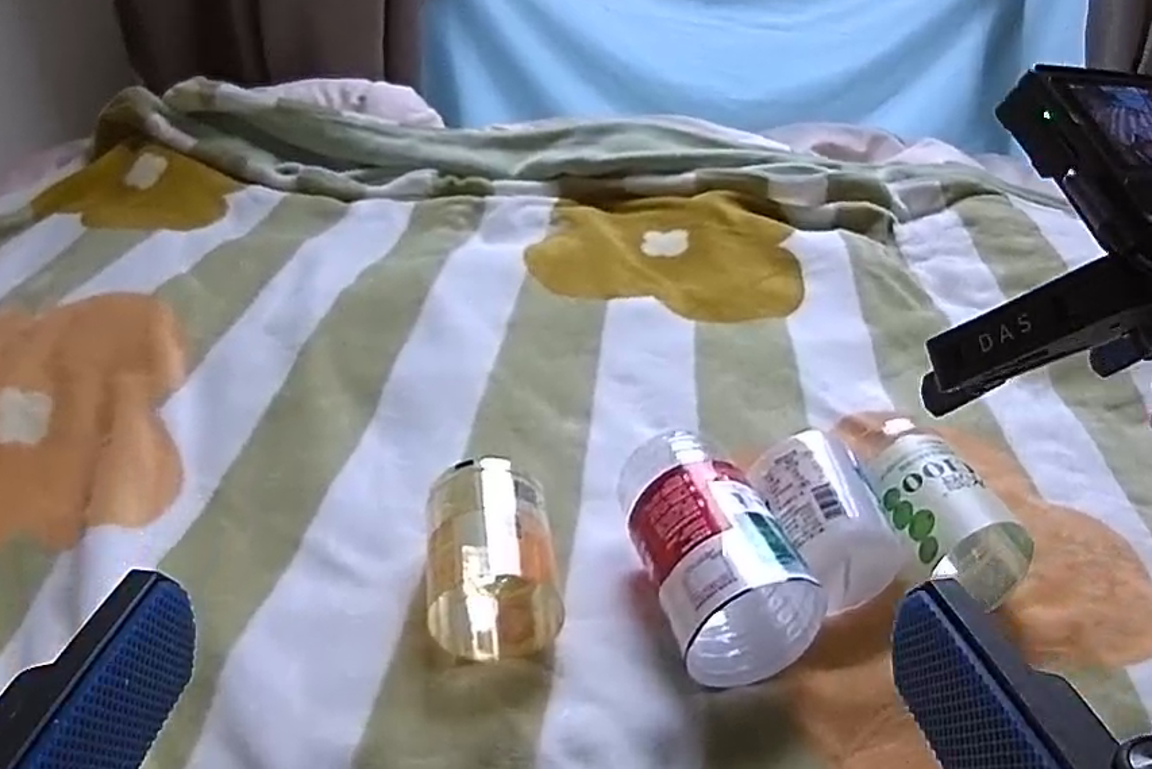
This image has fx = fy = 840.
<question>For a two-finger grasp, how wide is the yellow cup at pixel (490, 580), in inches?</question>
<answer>2.3</answer>
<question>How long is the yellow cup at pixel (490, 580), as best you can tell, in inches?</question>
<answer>3.7</answer>
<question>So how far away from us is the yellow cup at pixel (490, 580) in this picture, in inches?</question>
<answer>13.3</answer>
